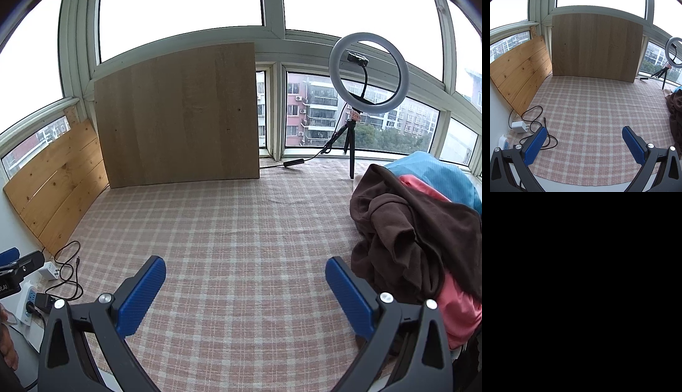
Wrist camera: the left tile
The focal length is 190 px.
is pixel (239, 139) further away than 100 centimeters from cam No.
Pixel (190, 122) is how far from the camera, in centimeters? 50.3 centimeters.
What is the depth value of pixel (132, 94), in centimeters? 46.0 centimeters.
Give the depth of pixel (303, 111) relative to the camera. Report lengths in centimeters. 60.1 centimeters.
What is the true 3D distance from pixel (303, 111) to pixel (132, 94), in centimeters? 56.9 centimeters.
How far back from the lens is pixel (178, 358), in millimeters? 202 millimeters.
